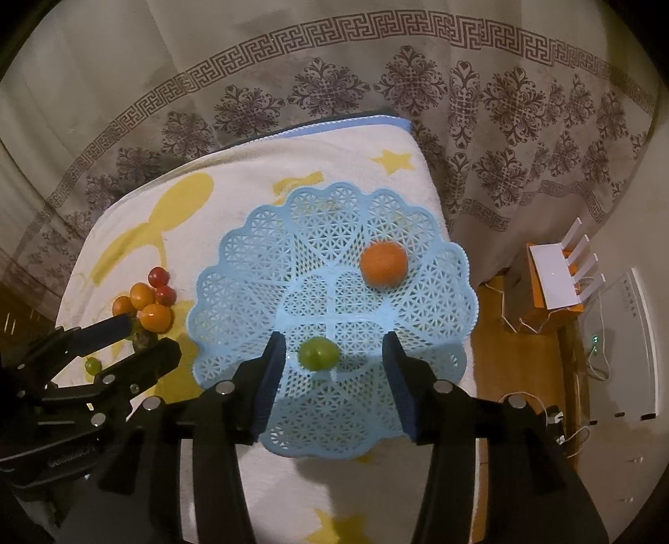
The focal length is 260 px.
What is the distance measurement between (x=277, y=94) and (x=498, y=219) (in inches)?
20.42

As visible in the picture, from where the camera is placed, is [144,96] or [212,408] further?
[144,96]

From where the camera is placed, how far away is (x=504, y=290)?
2.734 ft

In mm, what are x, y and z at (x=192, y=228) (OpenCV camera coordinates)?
(-202, -66, 331)

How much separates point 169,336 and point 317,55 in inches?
18.16

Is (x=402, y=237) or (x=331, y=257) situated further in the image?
(x=331, y=257)

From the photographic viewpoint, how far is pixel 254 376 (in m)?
0.084

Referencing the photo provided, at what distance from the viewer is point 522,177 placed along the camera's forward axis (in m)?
0.359

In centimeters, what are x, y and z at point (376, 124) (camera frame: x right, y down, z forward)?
(6.9, -23.0, 34.4)

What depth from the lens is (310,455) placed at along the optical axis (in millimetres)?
126

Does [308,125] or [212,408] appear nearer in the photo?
[212,408]

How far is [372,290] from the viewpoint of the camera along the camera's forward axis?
0.733ft

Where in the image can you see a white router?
(556, 276)

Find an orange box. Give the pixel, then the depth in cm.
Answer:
(523, 306), 66.6 cm

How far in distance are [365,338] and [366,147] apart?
248 millimetres

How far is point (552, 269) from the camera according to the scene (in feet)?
1.944

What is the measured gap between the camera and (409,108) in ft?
1.286

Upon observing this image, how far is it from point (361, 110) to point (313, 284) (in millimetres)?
360

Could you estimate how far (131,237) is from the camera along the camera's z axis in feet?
1.212
